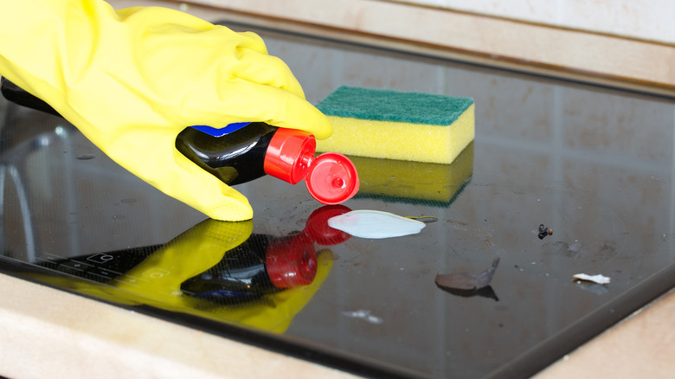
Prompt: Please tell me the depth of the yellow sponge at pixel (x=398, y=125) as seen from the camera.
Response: I'd say 76.9 cm.

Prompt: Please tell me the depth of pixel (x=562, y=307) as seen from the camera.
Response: I'd say 59.8 cm.

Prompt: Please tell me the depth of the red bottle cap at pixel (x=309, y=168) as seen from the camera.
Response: I'd say 69.5 cm.

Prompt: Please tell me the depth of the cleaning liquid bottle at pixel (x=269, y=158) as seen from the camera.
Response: I'd say 68.3 cm.

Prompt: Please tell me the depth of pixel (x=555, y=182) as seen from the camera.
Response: I'd say 74.5 cm.

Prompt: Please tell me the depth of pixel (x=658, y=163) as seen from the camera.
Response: I'd say 77.0 cm.

